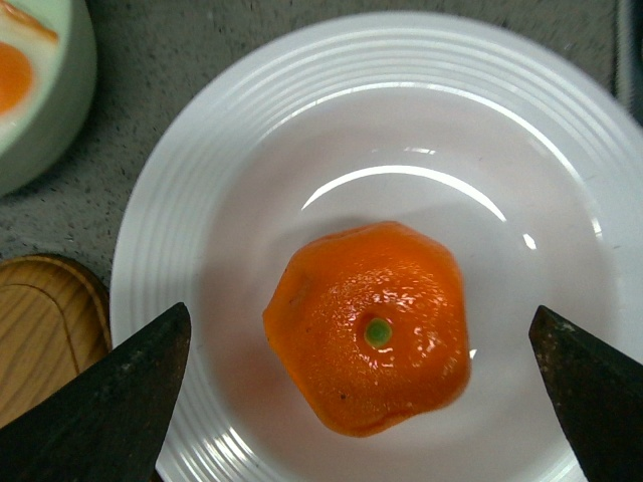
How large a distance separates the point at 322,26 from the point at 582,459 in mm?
166

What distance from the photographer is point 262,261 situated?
17.4cm

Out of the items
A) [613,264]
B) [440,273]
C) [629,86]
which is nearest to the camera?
[440,273]

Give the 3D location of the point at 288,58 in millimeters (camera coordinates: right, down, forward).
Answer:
(-13, -76, 161)

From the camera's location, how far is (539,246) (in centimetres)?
17.0

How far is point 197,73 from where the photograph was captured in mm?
196

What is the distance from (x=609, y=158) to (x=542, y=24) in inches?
3.70

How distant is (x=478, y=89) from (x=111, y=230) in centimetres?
17.2

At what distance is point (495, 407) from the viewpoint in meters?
0.162

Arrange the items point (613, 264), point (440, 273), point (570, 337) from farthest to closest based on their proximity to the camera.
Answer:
point (613, 264) → point (440, 273) → point (570, 337)

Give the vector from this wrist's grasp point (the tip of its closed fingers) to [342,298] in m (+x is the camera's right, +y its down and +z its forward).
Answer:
(-0.004, -0.003, 0.017)

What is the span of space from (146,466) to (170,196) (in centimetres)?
9.8

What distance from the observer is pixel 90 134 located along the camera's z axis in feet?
0.622

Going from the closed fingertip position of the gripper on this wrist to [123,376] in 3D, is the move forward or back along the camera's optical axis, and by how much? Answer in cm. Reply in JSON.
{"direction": "back", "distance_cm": 2.9}

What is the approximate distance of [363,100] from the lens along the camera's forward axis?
166 mm

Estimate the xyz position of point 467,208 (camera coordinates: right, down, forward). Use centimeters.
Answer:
(6.6, -1.7, 17.9)

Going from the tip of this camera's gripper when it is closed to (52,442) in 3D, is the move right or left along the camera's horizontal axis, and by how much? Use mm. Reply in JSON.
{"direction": "left", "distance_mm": 50}

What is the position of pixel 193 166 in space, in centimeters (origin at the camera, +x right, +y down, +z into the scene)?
(-4.9, -3.1, 15.5)

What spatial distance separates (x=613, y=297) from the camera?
0.502ft

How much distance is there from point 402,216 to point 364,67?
0.213ft

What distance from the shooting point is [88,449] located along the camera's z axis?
6.4cm

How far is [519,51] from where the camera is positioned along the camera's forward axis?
0.524ft

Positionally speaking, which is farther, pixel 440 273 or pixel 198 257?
pixel 198 257

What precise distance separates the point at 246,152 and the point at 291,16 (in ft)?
0.303

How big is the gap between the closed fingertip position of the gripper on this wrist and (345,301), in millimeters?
17

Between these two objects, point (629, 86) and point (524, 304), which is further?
point (629, 86)

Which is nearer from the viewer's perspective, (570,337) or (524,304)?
(570,337)
